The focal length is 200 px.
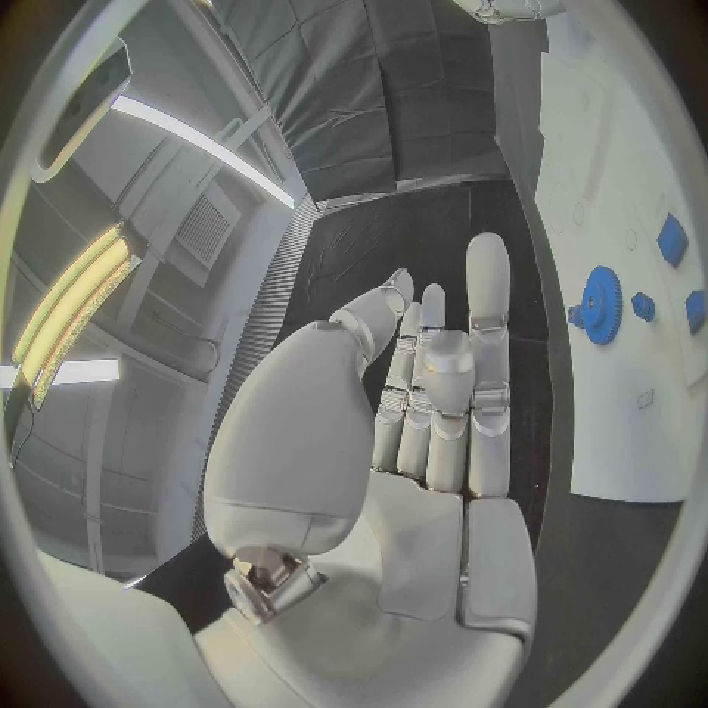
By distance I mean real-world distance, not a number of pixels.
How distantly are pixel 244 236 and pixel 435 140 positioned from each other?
1.845 m

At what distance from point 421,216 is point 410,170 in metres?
0.269

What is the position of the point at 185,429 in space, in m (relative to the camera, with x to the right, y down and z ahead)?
(-1.547, 0.541, 1.345)

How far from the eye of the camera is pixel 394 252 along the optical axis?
0.962 metres

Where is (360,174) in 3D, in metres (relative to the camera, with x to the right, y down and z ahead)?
(0.017, -0.857, 1.010)

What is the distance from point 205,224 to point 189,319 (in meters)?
0.713

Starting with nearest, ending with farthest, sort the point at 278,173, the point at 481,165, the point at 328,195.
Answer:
the point at 481,165 → the point at 328,195 → the point at 278,173

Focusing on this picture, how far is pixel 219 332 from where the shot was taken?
160.9 centimetres

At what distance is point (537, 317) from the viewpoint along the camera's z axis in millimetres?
631

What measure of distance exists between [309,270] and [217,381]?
1.179m

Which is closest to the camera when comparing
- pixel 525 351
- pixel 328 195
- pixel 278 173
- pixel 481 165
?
pixel 525 351

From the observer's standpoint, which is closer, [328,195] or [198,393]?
[328,195]

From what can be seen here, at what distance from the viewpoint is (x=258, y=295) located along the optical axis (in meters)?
1.430

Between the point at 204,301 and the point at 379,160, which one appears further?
the point at 204,301

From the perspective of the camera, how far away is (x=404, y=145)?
2.831 ft

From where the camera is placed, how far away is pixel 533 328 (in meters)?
0.635

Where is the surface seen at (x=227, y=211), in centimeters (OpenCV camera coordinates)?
(-129.9, -114.7, 156.1)

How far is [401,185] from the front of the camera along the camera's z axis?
1.077 meters

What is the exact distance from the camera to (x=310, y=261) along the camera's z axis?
1.220 metres

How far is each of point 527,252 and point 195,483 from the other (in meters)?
2.652

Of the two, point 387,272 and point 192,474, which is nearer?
point 387,272

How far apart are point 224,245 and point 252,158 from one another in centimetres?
119.8

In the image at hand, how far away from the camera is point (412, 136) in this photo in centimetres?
81.8
